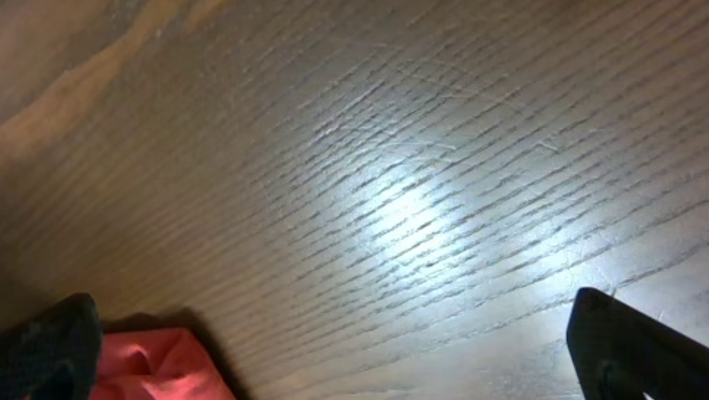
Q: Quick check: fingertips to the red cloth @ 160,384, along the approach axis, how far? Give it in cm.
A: 7.8cm
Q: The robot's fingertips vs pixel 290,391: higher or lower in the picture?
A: higher
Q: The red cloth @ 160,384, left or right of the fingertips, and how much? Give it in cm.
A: 7.7cm left
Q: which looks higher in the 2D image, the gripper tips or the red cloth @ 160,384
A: the gripper tips
